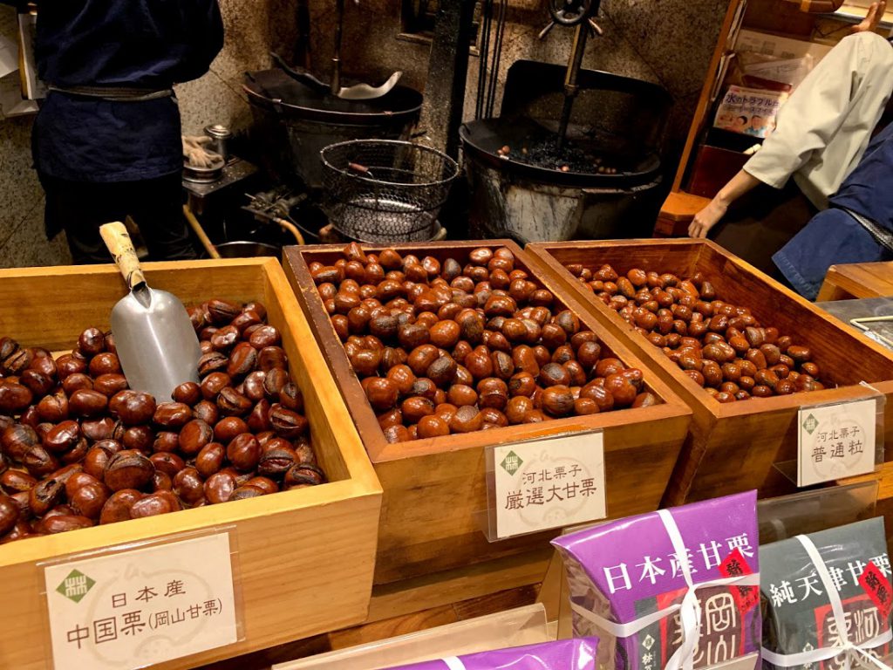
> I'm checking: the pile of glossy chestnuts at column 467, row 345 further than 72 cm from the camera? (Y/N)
Y
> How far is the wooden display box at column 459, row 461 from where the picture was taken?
80.9 cm
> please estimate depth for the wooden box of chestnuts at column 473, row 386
96.6 cm
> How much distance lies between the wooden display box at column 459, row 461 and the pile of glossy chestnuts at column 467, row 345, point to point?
21.6 cm
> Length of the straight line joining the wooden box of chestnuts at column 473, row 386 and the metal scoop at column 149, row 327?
36.9 cm
